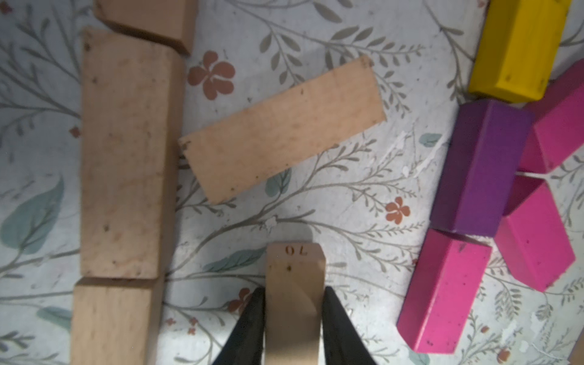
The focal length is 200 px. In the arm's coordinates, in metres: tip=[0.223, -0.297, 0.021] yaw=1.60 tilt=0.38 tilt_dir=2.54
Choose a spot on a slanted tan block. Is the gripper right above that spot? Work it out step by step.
Slanted tan block: at (280, 129)
Spot straight below the gripper: (292, 297)
Error right in the picture ≈ -0.005 m
Error up in the picture ≈ 0.070 m
Picture right, in the arm's axes = (cos(yaw), sin(yaw)) = (cos(1.60), sin(1.60)) = (-0.029, 1.000)
Picture up, in the arm's axes = (-sin(yaw), cos(yaw)) = (-1.000, -0.029)
Move = error right × picture right + error up × picture up = -0.005 × (-0.029, 1.000) + 0.070 × (-1.000, -0.029) = (-0.070, -0.007) m
Goal = tip + move = (0.223, -0.297) + (-0.070, -0.007) = (0.153, -0.304) m
Distance to move = √((-0.070)² + (-0.007)²) = 0.070 m
Lined up (within 0.02 m)? 0.070 ≥ 0.02, so no
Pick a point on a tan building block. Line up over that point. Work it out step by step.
Tan building block: at (292, 271)
Spot straight below the gripper: (292, 297)
Error right in the picture ≈ -0.002 m
Error up in the picture ≈ 0.019 m
Picture right, in the arm's axes = (cos(yaw), sin(yaw)) = (cos(1.60), sin(1.60)) = (-0.029, 1.000)
Picture up, in the arm's axes = (-sin(yaw), cos(yaw)) = (-1.000, -0.029)
Move = error right × picture right + error up × picture up = -0.002 × (-0.029, 1.000) + 0.019 × (-1.000, -0.029) = (-0.019, -0.003) m
Goal = tip + move = (0.223, -0.297) + (-0.019, -0.003) = (0.204, -0.300) m
Distance to move = √((-0.019)² + (-0.003)²) = 0.019 m
Already lined up (within 0.02 m)? 0.019 < 0.02, so yes
